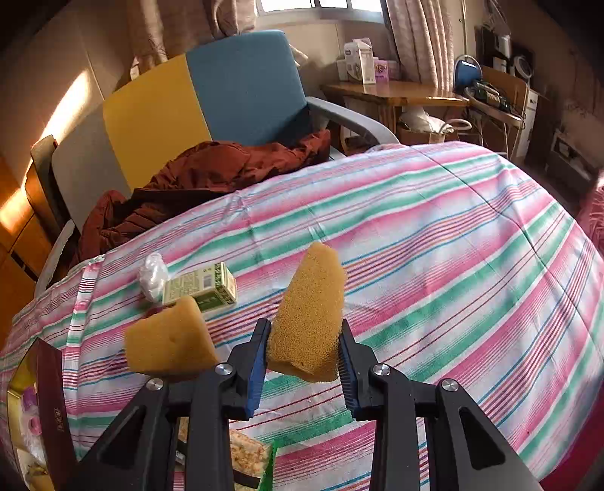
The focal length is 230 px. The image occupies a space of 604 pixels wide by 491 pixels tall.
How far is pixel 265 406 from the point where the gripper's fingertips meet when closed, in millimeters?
85

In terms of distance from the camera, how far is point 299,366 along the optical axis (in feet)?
0.314

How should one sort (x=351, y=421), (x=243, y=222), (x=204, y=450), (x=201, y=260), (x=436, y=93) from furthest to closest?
(x=436, y=93) > (x=243, y=222) > (x=201, y=260) > (x=351, y=421) > (x=204, y=450)

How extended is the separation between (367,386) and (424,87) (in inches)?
50.74

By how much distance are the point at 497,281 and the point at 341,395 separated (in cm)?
19.6

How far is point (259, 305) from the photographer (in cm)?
21.7

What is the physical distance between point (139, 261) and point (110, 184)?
0.700m

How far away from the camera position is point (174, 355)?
0.148m

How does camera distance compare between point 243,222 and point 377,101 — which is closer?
point 243,222

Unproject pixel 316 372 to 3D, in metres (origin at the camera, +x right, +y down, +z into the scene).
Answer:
(0.007, 0.048, 0.095)

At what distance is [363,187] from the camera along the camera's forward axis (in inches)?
12.00

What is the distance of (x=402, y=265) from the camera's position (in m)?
0.215

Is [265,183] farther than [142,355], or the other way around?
[265,183]

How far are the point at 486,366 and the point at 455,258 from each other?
0.119 metres

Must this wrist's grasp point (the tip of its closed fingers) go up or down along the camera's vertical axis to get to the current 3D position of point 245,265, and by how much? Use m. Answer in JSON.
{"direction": "up", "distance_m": 0.035}

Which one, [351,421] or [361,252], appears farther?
[361,252]

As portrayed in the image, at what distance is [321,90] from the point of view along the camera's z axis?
36.03 inches

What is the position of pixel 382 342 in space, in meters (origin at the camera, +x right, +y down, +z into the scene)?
(0.066, 0.063, 0.174)

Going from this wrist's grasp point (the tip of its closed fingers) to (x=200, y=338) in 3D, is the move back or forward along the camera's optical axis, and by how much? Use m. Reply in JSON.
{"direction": "forward", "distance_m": 0.029}

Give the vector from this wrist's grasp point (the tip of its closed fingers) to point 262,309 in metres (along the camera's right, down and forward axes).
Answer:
(-0.037, 0.006, 0.084)

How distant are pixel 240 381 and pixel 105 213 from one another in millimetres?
618

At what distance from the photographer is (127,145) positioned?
1.955 feet

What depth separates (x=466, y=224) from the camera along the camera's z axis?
0.234 metres

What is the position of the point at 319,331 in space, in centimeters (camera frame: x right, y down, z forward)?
(0.8, 3.1, 10.5)

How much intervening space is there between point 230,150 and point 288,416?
1.536 ft

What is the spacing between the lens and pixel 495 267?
0.622 feet

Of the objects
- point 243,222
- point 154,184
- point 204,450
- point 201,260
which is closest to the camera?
point 204,450
